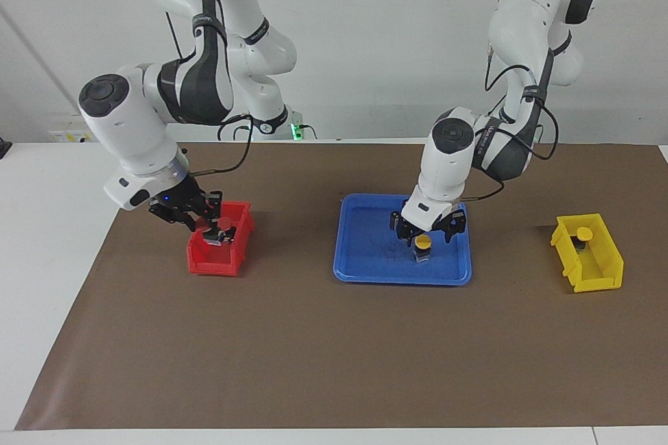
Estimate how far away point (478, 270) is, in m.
0.989
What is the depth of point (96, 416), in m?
0.785
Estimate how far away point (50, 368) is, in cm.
83.4
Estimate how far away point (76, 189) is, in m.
1.113
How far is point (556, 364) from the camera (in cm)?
85.8
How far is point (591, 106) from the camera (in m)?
1.940
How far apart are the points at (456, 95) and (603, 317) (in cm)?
125.4
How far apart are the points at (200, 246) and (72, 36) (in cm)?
125.5
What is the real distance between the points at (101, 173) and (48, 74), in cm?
94.3
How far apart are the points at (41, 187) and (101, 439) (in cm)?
74.7
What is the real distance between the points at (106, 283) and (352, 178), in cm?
66.5
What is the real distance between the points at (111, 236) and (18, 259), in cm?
21.3
